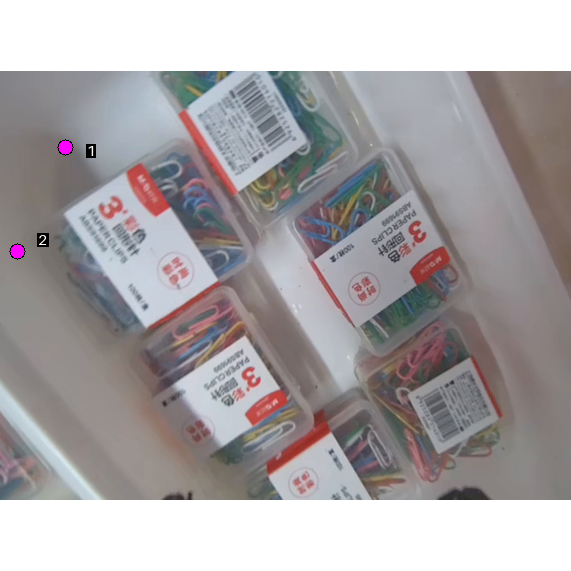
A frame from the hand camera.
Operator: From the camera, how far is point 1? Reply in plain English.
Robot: I'd say 179 millimeters.
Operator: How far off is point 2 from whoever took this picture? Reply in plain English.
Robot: 160 millimeters.
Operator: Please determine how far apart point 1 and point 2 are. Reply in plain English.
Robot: Straight line: 46 millimeters.
